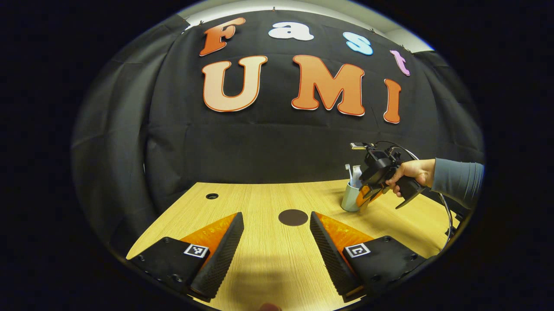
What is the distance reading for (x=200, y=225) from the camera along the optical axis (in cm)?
32.6

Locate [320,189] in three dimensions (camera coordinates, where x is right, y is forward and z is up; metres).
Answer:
(0.196, 0.587, -0.158)

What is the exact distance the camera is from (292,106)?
54.8 centimetres

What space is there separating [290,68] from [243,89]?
23.0 centimetres

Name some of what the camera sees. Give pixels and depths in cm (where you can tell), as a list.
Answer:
- dark round coaster (293, 217): 39.1 cm
- cable (446, 202)

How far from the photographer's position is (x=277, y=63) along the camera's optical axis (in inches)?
18.65

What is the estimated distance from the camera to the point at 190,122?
538 millimetres

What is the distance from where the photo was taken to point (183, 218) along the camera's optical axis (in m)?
0.343

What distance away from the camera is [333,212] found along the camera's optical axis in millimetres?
409

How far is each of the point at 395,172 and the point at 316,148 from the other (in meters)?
0.398

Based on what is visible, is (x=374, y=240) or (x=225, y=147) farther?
(x=225, y=147)

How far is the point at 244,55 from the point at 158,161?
684mm

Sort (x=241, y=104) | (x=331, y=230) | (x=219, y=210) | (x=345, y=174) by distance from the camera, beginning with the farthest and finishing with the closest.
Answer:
(x=345, y=174), (x=241, y=104), (x=219, y=210), (x=331, y=230)

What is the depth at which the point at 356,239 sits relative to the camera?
77 mm

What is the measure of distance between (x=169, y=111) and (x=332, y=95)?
0.786 m

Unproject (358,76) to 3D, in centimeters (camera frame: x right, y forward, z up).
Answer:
(40.7, 48.9, 47.2)

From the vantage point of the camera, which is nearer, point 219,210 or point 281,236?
point 281,236

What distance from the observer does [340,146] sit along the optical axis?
0.629 metres
